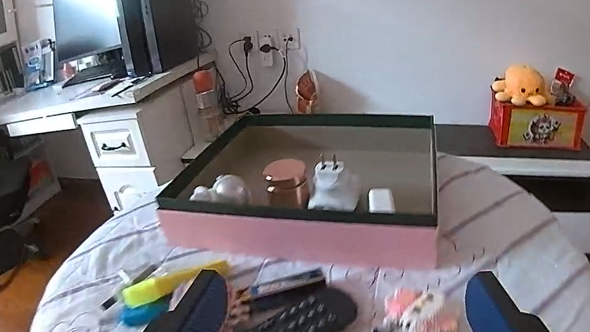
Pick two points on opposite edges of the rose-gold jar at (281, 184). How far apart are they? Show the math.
Physical size ≈ 4.2 cm
Endpoints: (266, 187), (307, 181)
Apparent size = √((307 − 266)² + (187 − 181)²) = 41 px
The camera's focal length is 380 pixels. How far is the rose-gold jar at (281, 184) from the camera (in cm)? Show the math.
Depth = focal length × physical size / apparent size = 380 × 4.2 / 41 = 38.9 cm
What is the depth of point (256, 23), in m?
1.35
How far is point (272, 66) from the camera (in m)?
1.42
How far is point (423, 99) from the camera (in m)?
1.39
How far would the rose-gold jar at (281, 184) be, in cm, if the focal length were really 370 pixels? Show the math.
Depth = focal length × physical size / apparent size = 370 × 4.2 / 41 = 37.9 cm
